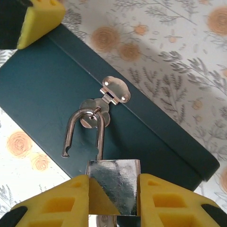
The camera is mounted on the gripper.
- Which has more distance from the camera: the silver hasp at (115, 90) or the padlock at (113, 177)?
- the silver hasp
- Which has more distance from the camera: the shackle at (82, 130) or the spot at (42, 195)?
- the shackle at (82, 130)
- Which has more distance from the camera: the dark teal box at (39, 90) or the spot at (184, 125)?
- the spot at (184, 125)
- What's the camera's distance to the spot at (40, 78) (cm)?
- around 13 cm
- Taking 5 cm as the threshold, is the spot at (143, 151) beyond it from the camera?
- yes
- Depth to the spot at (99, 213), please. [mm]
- around 85 mm
